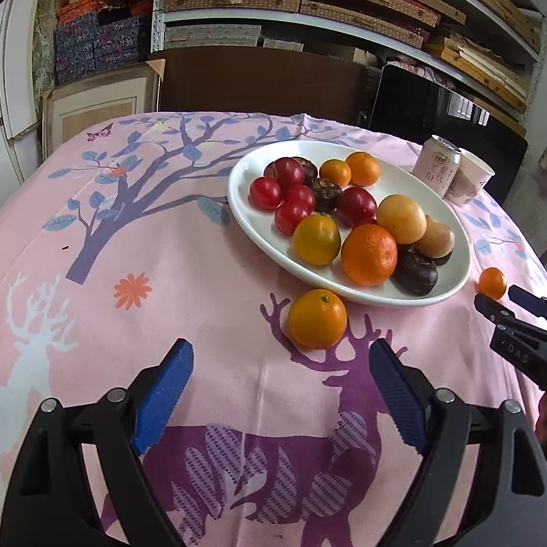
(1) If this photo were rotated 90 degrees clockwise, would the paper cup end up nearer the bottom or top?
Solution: bottom
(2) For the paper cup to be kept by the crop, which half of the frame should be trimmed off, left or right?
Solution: left
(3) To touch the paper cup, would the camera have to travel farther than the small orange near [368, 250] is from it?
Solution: yes
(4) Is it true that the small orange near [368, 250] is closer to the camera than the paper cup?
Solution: yes
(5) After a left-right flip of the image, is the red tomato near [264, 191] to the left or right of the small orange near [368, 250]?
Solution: right
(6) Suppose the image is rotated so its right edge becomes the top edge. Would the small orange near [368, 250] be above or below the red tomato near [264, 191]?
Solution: above
